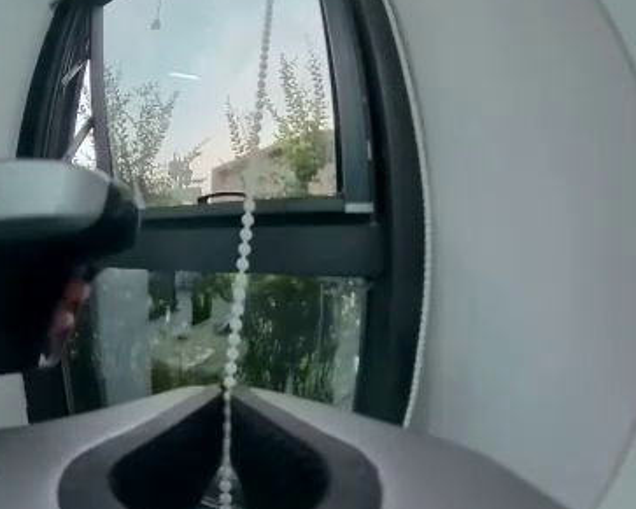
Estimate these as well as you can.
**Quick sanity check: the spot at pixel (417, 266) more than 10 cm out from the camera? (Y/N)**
Y.

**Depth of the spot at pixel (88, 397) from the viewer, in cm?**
52.8 cm.

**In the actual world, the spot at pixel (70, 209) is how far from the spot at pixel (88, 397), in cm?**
87.9 cm.

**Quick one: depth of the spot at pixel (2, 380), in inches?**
10.8 in.

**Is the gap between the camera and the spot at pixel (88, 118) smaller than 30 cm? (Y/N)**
N.

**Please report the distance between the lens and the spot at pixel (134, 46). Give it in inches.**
19.4 in.

